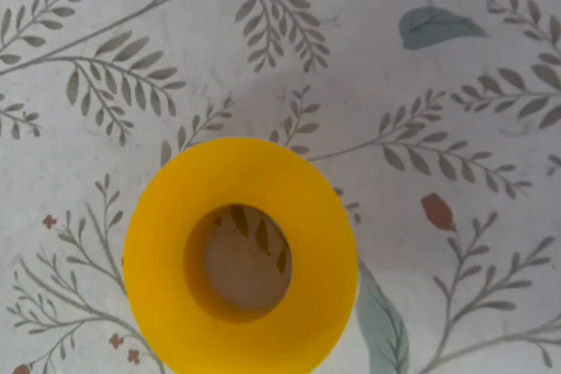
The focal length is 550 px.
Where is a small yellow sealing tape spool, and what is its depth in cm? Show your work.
Pixel: (239, 351)
Edge pixels: (125, 267), (358, 267)
Size in the image = 358 − 125 = 233 px
Physical size ≈ 5.8 cm
Depth = focal length × physical size ÷ size in the image = 550 × 5.8 ÷ 233 = 13.7 cm
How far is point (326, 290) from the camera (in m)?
0.131
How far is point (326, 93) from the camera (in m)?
0.162
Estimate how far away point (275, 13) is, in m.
0.168
